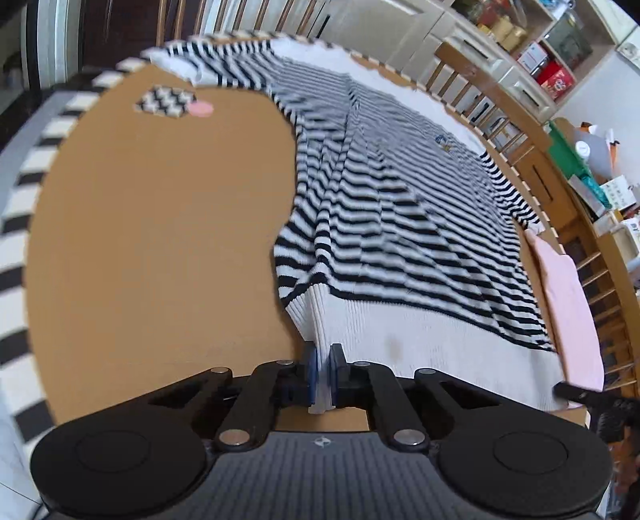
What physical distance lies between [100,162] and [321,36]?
1.15m

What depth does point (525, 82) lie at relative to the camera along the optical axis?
38.56 inches

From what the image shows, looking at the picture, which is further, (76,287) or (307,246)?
(307,246)

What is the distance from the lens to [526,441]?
51 mm

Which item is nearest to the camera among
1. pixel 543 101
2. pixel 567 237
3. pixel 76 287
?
pixel 76 287

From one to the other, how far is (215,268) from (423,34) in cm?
130.1

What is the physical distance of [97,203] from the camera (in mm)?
184

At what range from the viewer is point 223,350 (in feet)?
0.59

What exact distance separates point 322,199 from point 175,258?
13.9 centimetres

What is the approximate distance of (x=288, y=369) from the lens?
4.12 inches

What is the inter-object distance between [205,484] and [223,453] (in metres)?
0.01

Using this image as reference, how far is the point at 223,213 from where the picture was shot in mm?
226

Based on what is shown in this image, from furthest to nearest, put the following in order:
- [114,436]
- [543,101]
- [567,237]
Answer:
[543,101] > [567,237] > [114,436]

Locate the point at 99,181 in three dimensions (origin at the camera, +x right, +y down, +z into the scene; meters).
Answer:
(-0.187, -0.083, 0.190)

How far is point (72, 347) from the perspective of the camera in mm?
136

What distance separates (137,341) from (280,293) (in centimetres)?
10.3

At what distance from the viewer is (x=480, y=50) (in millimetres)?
897

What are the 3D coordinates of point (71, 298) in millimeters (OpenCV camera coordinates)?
(-167, 12, 148)

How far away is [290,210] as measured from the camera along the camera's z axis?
0.25m

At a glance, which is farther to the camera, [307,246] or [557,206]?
[557,206]

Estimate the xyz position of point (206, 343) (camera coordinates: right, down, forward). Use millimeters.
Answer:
(-73, 39, 177)

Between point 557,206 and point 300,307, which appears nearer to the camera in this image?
point 300,307
